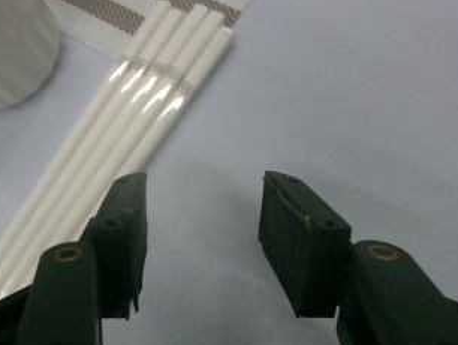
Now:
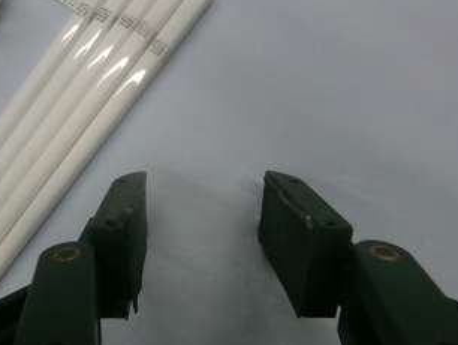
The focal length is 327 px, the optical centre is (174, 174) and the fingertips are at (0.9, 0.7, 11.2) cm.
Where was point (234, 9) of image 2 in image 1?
[253, 49]
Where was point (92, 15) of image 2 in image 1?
[130, 65]
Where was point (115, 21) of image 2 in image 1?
[150, 68]
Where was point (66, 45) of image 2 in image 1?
[110, 90]
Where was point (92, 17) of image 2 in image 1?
[130, 66]
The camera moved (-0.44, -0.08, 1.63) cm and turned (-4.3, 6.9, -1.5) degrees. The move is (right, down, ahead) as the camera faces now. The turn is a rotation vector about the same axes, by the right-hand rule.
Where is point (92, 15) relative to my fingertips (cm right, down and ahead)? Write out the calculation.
In image 1: (130, 65)
Lens distortion: small
Without the rotation = (130, 65) rotated by (4.3, -6.9, 1.5) degrees = (91, 32)
Disparity in y = 32 - 15 = 17 px
Pixels from centre = 32 - 174 = -142 px
Depth = (focal length * move down - pixels from centre * move ahead) / disparity = (327 * (-0.08) - (-142) * 1.63) / 17 = (-26.16 - (-231.46)) / 17 = 205.3 / 17 = 12.1 cm
Right of the camera = (x - centre x) * depth / focal length = (92 - 174) * 12.1 / 327 = -3.0 cm
Down from the camera = (y - centre y) * depth / focal length = (15 - 174) * 12.1 / 327 = -5.9 cm
From the fingertips = (right, down, depth) - fingertips = (-3.0, -5.9, 12.1) - (0.9, 0.7, 11.2) = (-3.9, -6.6, 0.9) cm
Between the fingers? no
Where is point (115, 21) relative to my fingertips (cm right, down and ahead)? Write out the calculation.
In image 1: (150, 68)
Lens distortion: small
Without the rotation = (150, 68) rotated by (4.3, -6.9, 1.5) degrees = (112, 37)
Disparity in y = 37 - 21 = 16 px
Pixels from centre = 37 - 174 = -137 px
Depth = (focal length * move down - pixels from centre * move ahead) / disparity = (327 * (-0.08) - (-137) * 1.63) / 16 = (-26.16 - (-223.31)) / 16 = 197.15 / 16 = 12.3 cm
Right of the camera = (x - centre x) * depth / focal length = (115 - 174) * 12.3 / 327 = -2.2 cm
Down from the camera = (y - centre y) * depth / focal length = (21 - 174) * 12.3 / 327 = -5.8 cm
From the fingertips = (right, down, depth) - fingertips = (-2.2, -5.8, 12.3) - (0.9, 0.7, 11.2) = (-3.1, -6.5, 1.1) cm
Between the fingers? no
